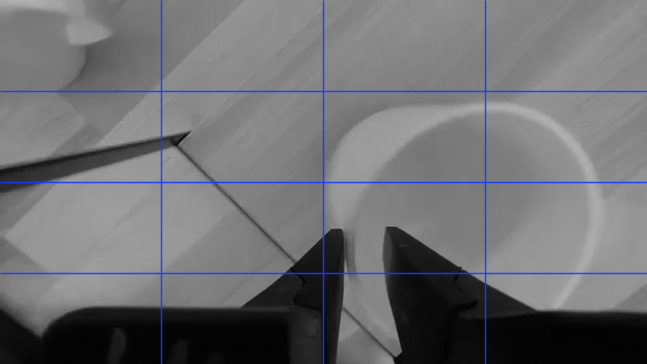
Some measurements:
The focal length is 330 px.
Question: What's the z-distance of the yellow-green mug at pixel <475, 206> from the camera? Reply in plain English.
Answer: The camera is 14.8 centimeters from the yellow-green mug at pixel <475, 206>.

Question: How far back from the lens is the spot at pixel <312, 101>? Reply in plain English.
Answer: 22.5 centimeters, roughly.

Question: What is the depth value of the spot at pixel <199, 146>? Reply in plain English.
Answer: Depth: 22.7 centimeters.

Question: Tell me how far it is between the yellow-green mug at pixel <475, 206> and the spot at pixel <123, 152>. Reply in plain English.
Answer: roughly 22.4 centimeters

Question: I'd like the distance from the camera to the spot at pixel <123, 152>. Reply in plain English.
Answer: 22.4 centimeters.

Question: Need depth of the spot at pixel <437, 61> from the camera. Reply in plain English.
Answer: That's 22.0 centimeters.

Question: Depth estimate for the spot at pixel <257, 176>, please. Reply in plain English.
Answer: The spot at pixel <257, 176> sits about 23.5 centimeters away.

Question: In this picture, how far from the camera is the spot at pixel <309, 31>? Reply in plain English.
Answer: Depth: 21.5 centimeters.

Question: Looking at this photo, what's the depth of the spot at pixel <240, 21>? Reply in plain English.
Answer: Roughly 21.1 centimeters from the viewpoint.

